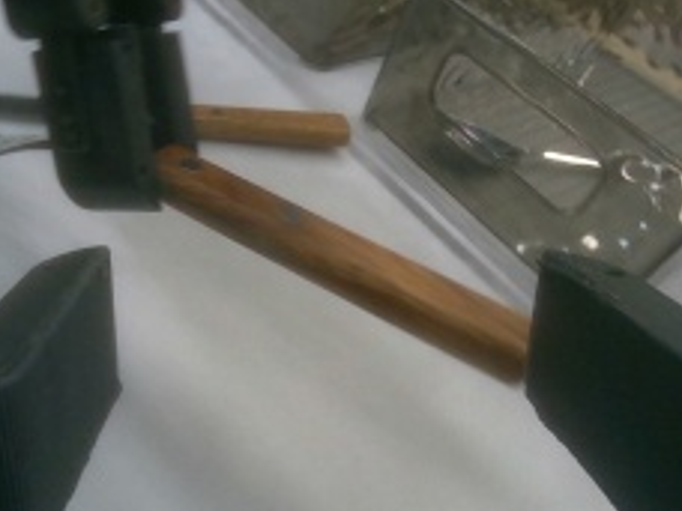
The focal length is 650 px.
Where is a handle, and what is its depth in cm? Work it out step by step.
Position in the image: (366, 273)
Endpoints: (330, 287), (355, 236)
Size in pixels = √((355 − 330)² + (287 − 236)²) = 57 px
True size ≈ 1.3 cm
Distance from the camera = focal length × true size / size in pixels = 650 × 1.3 / 57 = 14.8 cm
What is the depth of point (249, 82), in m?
0.329
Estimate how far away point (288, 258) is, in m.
0.145
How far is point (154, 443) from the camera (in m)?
0.186
